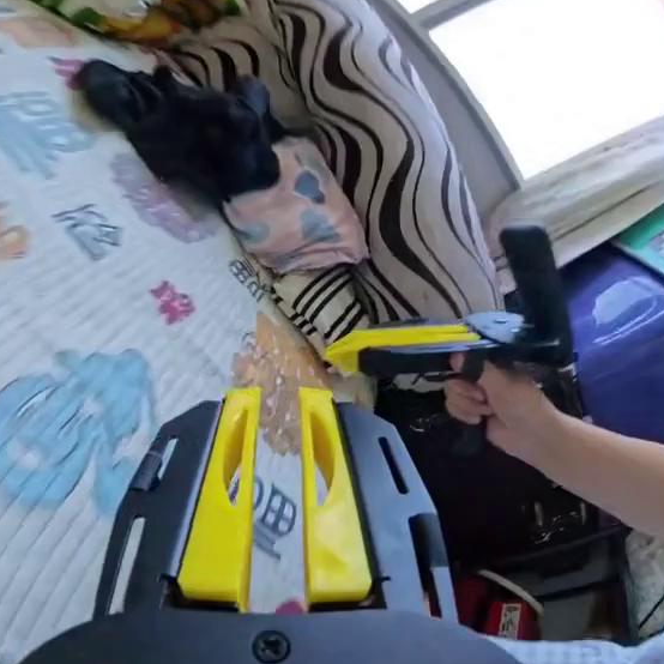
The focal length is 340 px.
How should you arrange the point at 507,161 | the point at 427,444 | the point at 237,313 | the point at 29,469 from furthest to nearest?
the point at 507,161 → the point at 427,444 → the point at 237,313 → the point at 29,469

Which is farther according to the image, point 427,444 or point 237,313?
point 427,444

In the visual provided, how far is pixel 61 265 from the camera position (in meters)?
0.25

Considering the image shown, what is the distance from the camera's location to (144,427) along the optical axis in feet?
0.84

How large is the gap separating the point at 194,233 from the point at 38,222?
22.0 cm

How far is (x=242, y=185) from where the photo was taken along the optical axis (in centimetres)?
50.6

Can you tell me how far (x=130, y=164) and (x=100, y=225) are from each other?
14.4cm

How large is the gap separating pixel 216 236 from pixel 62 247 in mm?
245

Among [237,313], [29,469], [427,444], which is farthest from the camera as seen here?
[427,444]

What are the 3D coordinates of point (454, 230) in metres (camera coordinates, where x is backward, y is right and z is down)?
(-0.621, 0.236, -0.195)

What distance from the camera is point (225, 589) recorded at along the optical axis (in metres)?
0.05

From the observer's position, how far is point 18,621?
94 mm

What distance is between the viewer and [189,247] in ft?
1.38

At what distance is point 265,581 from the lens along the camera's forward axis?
27.0cm

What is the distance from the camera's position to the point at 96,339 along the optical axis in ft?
0.83

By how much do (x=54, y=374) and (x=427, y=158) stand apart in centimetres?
68.2

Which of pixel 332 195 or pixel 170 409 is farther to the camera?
pixel 332 195

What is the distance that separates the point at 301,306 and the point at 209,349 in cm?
20.8

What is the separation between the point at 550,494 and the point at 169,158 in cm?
115.3

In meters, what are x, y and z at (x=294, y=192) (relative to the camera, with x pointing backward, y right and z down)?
(-0.545, -0.057, -0.236)

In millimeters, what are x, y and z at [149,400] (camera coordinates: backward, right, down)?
(-272, -166, 60)

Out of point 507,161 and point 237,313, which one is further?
point 507,161

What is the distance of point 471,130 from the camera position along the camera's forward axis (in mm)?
1000
